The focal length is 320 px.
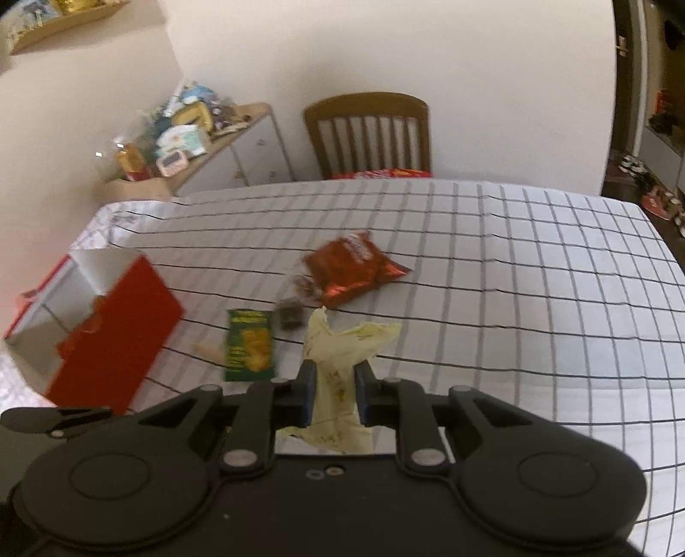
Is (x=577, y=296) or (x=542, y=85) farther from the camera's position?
(x=542, y=85)

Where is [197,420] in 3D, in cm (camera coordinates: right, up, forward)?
(-3.4, -3.2, 6.8)

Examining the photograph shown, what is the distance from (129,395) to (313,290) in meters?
0.260

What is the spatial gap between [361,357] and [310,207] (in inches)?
15.80

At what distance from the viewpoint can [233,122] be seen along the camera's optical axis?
39.31 inches

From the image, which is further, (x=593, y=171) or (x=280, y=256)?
(x=593, y=171)

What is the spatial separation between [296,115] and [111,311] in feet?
3.383

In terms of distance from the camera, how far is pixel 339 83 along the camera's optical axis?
3.041 feet

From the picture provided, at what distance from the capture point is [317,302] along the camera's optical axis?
0.352 metres

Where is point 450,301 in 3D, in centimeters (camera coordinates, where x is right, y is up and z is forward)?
(11.9, -1.0, 31.7)

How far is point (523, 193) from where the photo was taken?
1.369 ft

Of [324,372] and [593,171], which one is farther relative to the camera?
[593,171]

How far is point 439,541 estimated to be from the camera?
0.116 ft

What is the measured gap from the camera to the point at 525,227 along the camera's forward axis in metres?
0.367

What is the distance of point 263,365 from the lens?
0.301 metres

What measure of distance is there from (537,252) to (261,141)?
0.988 meters

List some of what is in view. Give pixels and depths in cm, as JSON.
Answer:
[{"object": "cream packet", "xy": [338, 364], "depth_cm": 13.7}]

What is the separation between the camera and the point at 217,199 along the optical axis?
2.016 ft
